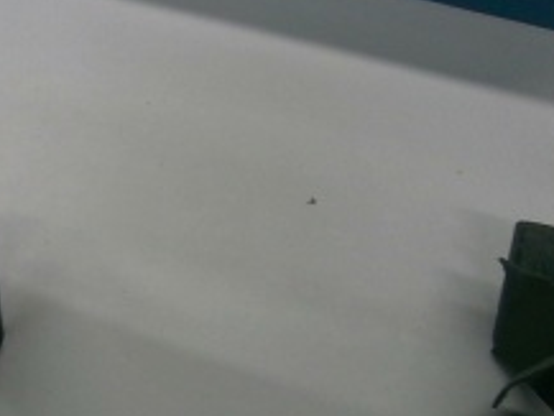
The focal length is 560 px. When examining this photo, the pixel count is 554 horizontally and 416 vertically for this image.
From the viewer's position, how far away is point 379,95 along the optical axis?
129 millimetres

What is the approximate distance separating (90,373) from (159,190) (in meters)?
0.038

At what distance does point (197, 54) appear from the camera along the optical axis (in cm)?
12.7

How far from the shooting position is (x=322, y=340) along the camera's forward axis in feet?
0.342

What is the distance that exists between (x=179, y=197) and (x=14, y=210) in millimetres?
34

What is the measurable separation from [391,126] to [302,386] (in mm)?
59

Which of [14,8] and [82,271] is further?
[14,8]

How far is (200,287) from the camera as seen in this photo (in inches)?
4.12

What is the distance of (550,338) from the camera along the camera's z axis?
8.2 centimetres

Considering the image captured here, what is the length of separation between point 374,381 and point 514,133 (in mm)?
64

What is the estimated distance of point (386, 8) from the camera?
138 millimetres

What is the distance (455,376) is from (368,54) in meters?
0.072

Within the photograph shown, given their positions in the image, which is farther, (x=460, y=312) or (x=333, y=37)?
(x=333, y=37)

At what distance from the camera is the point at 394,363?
104 millimetres

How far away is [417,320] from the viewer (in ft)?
0.355

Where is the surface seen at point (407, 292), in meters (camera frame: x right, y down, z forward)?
(0.024, 0.016, 0.110)

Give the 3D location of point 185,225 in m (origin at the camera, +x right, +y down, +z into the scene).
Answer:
(-0.019, 0.004, 0.110)

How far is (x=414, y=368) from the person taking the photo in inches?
4.12

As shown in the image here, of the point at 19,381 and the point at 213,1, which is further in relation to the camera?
the point at 213,1

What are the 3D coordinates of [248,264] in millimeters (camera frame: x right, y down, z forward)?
(-6, 11, 108)
